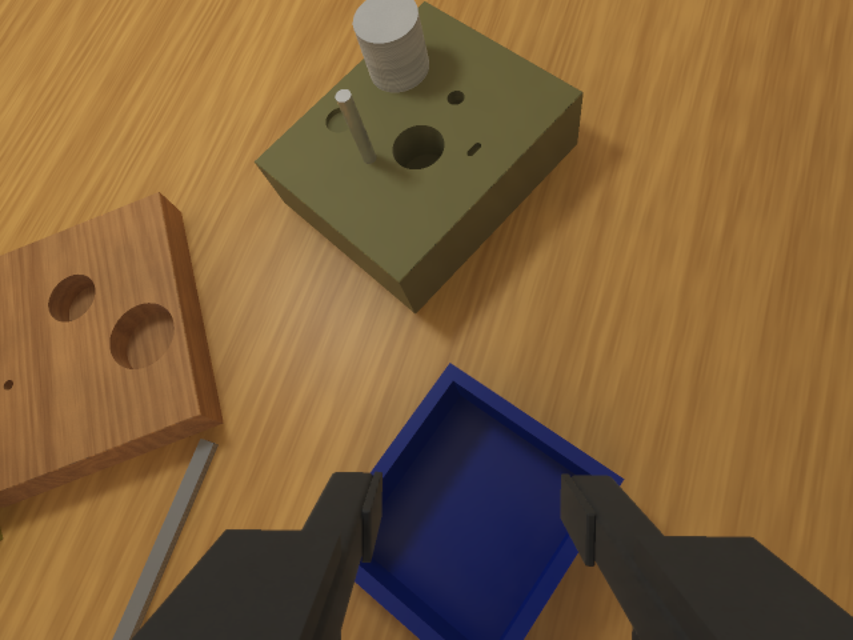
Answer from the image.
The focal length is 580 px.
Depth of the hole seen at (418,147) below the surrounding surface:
28 millimetres
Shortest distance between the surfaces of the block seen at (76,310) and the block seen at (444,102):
72 millimetres
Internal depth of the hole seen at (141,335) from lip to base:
16 millimetres
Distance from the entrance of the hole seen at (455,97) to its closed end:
8 millimetres
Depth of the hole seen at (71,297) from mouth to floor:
18 millimetres
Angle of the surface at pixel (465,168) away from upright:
90°
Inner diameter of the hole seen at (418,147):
30 millimetres
